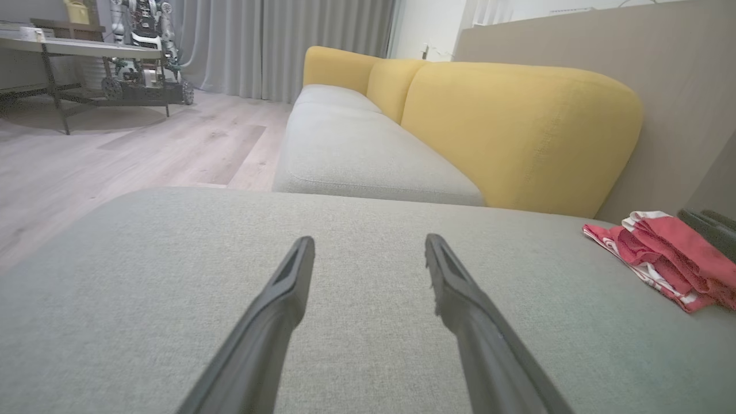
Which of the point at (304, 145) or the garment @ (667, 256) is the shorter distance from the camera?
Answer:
The closer one is the garment @ (667, 256).
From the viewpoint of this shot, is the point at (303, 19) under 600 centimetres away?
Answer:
yes
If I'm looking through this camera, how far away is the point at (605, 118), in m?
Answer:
Its depth is about 0.650 metres.
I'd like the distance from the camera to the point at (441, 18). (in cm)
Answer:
That's 200.3 centimetres.
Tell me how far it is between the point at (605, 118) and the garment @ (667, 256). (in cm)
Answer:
approx 41.0 centimetres
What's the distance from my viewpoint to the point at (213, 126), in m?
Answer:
Around 2.112 metres.
